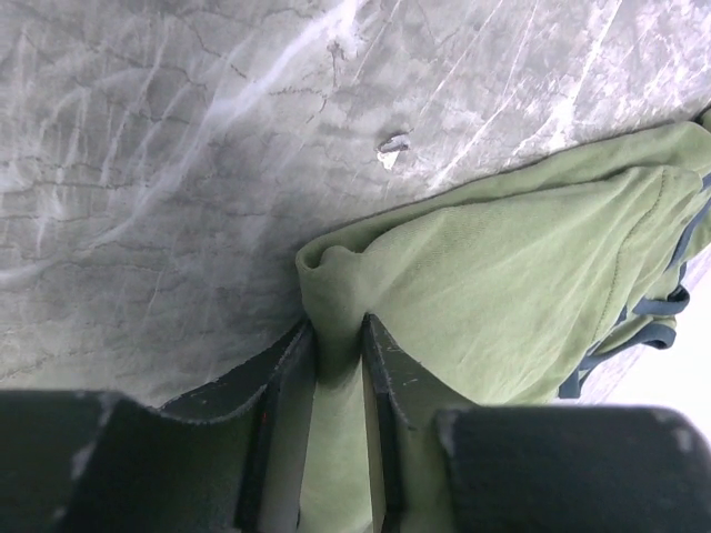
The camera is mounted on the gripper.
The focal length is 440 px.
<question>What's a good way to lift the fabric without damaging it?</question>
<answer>Grip a fold and lift gently.</answer>
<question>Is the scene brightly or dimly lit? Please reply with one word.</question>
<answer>Brightly</answer>
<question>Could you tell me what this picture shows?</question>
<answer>A dark two-fingered gripper is pinching a fold of green fabric with dark blue edging, which lies on a scuffed grey surface with pale streaks.</answer>
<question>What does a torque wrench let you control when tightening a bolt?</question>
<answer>How much torque is applied</answer>
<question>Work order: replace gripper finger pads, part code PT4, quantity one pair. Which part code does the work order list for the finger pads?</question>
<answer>PT4</answer>
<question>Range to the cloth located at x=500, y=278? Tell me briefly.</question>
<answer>Maybe 187 mm.</answer>
